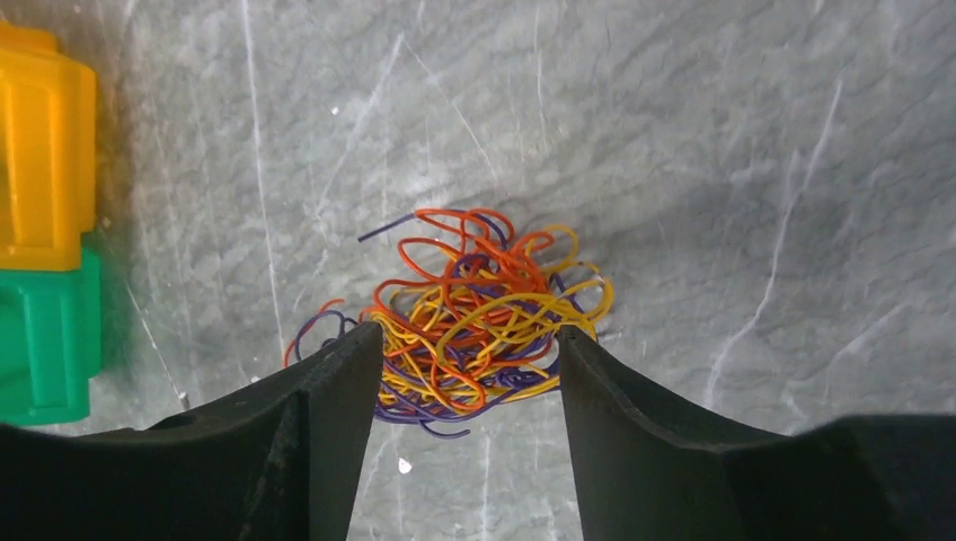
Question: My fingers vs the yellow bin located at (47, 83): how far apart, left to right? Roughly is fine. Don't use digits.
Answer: twenty-one centimetres left

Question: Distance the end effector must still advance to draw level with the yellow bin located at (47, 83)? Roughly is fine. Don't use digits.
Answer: fourteen centimetres

